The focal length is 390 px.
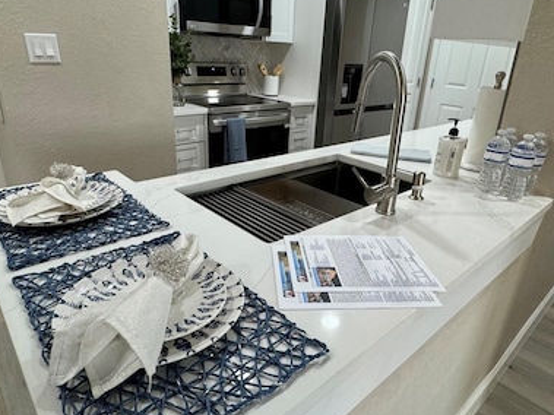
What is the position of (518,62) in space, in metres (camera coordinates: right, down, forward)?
(0.80, -0.48, 1.27)

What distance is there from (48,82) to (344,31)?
2.31 metres

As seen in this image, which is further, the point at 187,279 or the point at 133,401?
the point at 187,279

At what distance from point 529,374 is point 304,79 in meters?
2.72

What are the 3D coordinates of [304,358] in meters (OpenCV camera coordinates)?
(0.04, 0.21, 0.54)

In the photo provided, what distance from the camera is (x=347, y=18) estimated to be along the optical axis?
3.13 meters

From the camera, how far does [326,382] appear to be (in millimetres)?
522

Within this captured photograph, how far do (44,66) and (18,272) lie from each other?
129 cm

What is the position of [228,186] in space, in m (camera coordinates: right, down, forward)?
(-0.16, -0.07, 1.31)

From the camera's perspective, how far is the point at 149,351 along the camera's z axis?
1.47 ft

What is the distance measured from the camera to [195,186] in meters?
1.21

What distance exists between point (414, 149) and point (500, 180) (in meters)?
0.53

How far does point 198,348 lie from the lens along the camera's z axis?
512 millimetres

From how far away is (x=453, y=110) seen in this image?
430cm

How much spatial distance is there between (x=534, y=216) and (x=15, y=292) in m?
1.28

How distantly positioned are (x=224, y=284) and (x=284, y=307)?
110 millimetres

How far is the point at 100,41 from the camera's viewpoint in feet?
5.76

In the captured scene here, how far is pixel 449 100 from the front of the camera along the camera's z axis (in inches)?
170

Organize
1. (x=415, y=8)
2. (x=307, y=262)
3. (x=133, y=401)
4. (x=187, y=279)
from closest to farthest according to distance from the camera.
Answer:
(x=133, y=401), (x=187, y=279), (x=307, y=262), (x=415, y=8)

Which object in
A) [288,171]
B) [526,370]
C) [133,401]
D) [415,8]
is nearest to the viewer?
[133,401]

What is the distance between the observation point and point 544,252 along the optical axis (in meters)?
1.57

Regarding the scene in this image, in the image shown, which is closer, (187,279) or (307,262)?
(187,279)

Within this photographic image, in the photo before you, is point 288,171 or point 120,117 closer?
point 288,171
